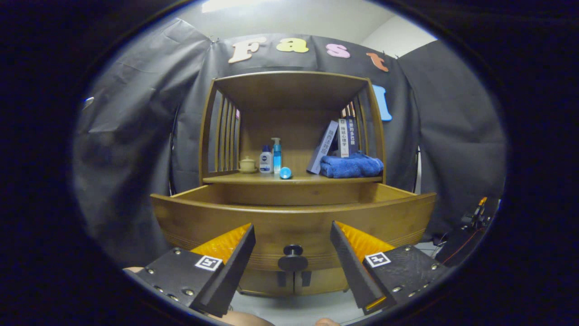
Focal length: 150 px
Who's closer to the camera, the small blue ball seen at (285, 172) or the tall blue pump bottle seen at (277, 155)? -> the small blue ball
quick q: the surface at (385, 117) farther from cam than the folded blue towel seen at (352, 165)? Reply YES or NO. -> YES
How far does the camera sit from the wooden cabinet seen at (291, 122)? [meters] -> 0.732 meters
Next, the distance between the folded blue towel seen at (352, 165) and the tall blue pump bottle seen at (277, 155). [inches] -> 14.8 inches
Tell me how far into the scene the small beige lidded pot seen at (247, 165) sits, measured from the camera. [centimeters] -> 62.9 centimeters
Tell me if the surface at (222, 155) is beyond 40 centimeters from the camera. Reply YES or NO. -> YES
